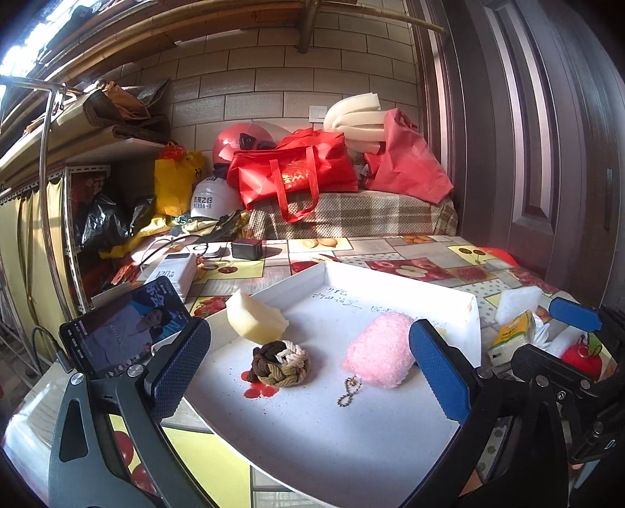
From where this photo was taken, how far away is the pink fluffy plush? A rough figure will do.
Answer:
approximately 21 centimeters
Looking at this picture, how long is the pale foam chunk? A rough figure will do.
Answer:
approximately 6 centimeters
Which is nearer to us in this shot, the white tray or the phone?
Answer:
the phone
